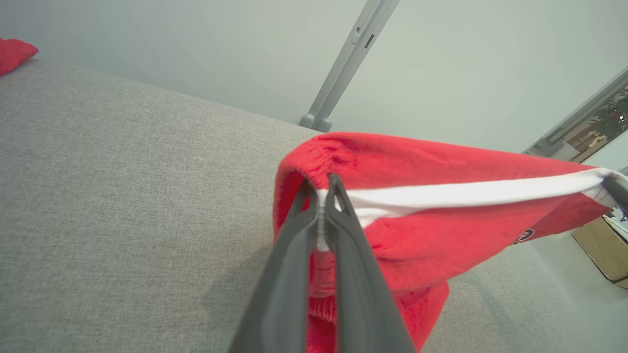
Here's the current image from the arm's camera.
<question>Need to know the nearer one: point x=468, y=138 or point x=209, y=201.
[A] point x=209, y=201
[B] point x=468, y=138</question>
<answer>A</answer>
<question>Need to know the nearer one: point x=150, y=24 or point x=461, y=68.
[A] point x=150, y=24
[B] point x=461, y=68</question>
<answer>A</answer>
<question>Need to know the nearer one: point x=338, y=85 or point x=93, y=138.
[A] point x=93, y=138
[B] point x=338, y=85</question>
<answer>A</answer>
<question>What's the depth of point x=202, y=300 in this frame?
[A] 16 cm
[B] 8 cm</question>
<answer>A</answer>
